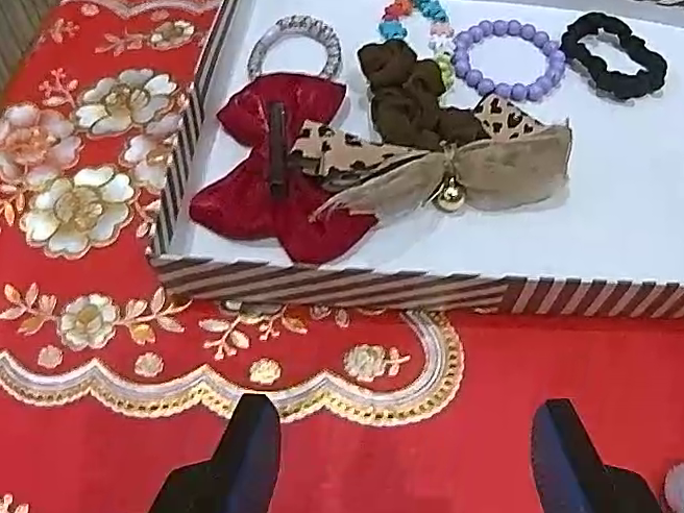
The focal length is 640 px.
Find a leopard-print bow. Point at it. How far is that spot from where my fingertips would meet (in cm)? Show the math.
Where the fingertips would meet: at (401, 430), depth ≈ 13.1 cm
Leopard-print bow: at (517, 166), depth ≈ 29.3 cm
Forward = object depth - fingertip depth = 29.3 - 13.1 = 16.2 cm
Right of the fingertips ≈ 5.3 cm
Down from the fingertips ≈ -8.0 cm
Distance = √(forward² + right² + down²) = √(16.2² + 5.3² + (-8.0)²) = 18.8 cm
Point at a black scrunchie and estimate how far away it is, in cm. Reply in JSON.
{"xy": [645, 81], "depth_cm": 35.3}
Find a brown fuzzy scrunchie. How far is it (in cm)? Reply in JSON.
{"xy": [408, 87], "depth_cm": 31.4}
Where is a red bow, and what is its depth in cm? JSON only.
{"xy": [263, 199], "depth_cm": 29.0}
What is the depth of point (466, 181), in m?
0.293
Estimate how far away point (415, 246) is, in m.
0.297
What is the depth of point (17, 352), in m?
0.259
